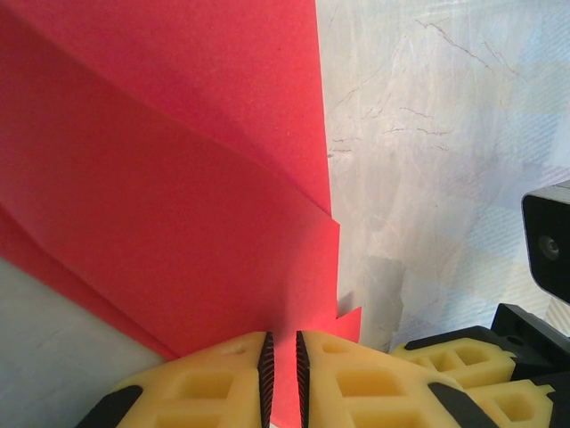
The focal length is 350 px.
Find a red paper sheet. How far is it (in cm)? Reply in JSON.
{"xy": [199, 250], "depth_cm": 7.1}
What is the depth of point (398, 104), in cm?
10.8
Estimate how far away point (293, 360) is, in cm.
10.2
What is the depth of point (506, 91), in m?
0.169
